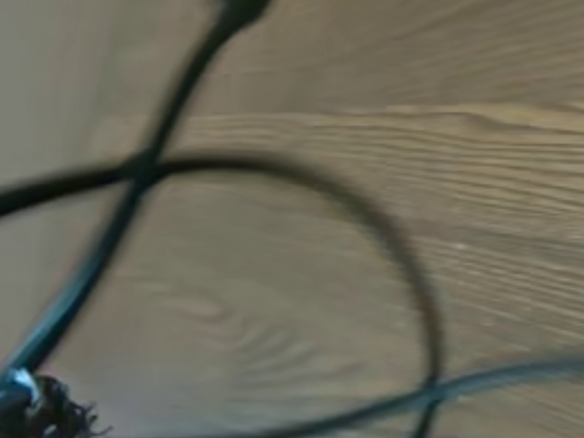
camera to pixel (519, 34) distance pls
I need it in cm. Answer in JSON. -> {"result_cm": 39.8}
Which one is less deep in the scene, pixel (37, 317) or pixel (387, 95)? Answer in JSON. -> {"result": "pixel (387, 95)"}
Ranking pixel (329, 248) and pixel (540, 194) by distance from the camera, which comes out farther? Answer in JSON. -> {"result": "pixel (329, 248)"}
How far from the camera would you say pixel (463, 99) is? I need it in cm. Answer in JSON. -> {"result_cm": 42.6}
what is distance between pixel (540, 194) and pixel (519, 34)
I need it in cm. Answer in JSON. -> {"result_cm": 10.1}
Tell me the distance from the viewpoint to pixel (578, 270). I need it in cm. Answer in JSON. -> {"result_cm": 33.1}
